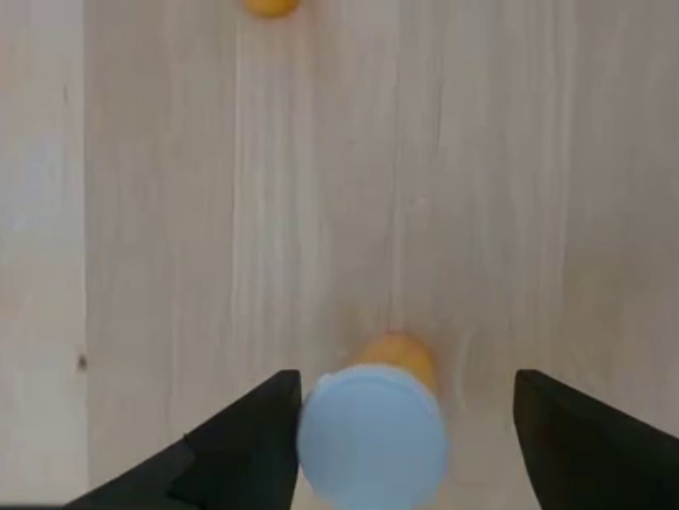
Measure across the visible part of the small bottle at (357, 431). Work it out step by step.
True size ≈ 2.6 cm
Endpoints: (297, 441), (443, 417)
Apparent size = √((443 − 297)² + (441 − 417)²) = 148 px
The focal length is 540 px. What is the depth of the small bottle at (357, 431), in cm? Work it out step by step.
Depth = focal length × true size / apparent size = 540 × 2.6 / 148 = 9.5 cm
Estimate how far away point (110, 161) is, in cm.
15.9
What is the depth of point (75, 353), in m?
0.165
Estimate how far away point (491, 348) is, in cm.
14.8
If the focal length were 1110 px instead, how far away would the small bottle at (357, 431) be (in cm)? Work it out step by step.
Depth = focal length × true size / apparent size = 1110 × 2.6 / 148 = 19.5 cm
